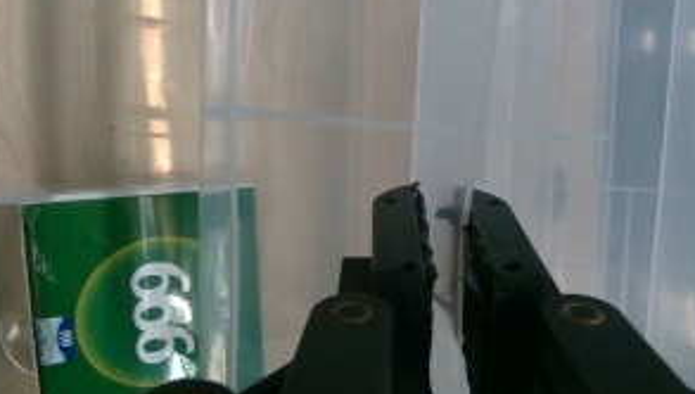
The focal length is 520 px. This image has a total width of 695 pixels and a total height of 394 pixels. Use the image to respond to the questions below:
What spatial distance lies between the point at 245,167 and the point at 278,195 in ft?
0.08

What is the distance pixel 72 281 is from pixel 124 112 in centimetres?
10.2

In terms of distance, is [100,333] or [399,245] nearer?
[399,245]

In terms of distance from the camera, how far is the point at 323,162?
298 millimetres

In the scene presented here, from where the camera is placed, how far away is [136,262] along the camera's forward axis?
18.1cm

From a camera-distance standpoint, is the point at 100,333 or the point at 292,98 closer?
the point at 100,333

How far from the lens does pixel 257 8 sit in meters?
0.28

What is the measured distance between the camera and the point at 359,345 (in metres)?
0.07

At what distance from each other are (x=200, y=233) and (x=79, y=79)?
10.3cm

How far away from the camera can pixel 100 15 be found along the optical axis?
0.24 m

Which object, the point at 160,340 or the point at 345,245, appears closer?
the point at 160,340

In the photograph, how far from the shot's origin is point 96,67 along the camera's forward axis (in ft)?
0.79

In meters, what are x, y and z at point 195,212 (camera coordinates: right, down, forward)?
(-0.054, 0.006, 0.189)

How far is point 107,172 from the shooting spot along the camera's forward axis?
246 millimetres

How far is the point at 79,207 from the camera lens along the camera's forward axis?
17.1 cm

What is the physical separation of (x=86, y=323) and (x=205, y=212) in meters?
0.05

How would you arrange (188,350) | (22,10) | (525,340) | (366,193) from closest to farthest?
(525,340)
(188,350)
(22,10)
(366,193)

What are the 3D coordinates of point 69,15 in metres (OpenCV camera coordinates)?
(-0.121, -0.079, 0.234)

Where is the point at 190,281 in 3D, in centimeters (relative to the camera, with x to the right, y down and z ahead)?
(-5.6, 3.0, 19.1)

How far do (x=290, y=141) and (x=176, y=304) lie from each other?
0.405ft

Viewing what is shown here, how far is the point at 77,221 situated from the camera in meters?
0.17

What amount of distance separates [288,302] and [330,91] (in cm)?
12.2

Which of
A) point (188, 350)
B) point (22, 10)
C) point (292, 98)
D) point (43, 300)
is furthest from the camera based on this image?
point (292, 98)
